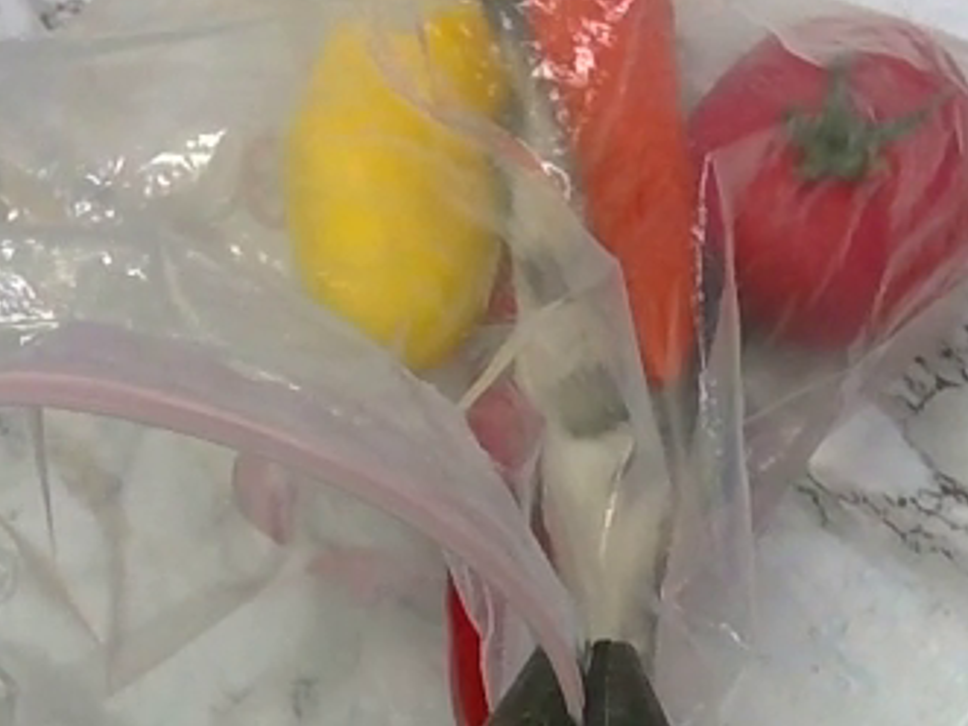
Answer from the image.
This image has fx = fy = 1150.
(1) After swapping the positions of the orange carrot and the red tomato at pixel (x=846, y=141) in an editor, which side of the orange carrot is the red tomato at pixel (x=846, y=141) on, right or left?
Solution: left
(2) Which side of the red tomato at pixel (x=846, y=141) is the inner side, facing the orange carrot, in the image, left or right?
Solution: left
